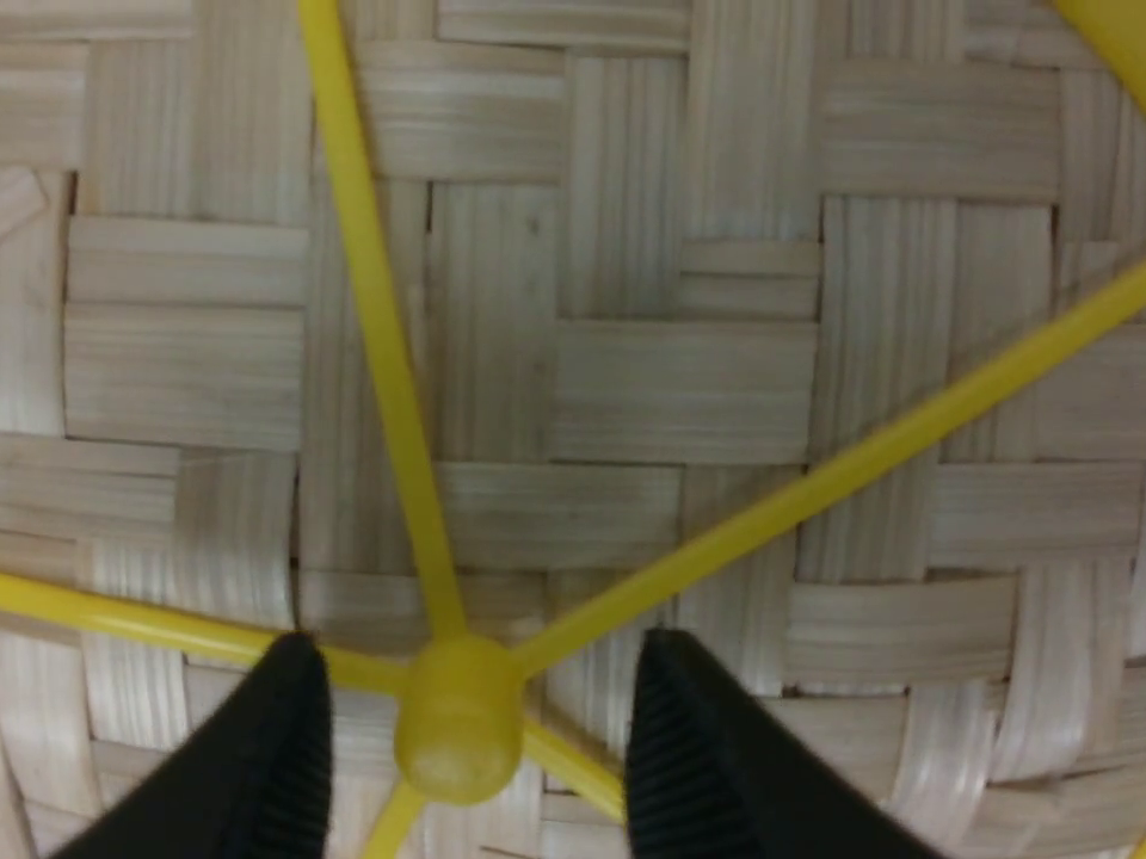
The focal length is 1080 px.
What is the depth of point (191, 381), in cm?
12.6
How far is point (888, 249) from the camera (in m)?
0.12
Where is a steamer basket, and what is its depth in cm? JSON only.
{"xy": [751, 224], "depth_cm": 12.0}
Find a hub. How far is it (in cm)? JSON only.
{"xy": [458, 708], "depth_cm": 12.2}
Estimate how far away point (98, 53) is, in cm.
12.4
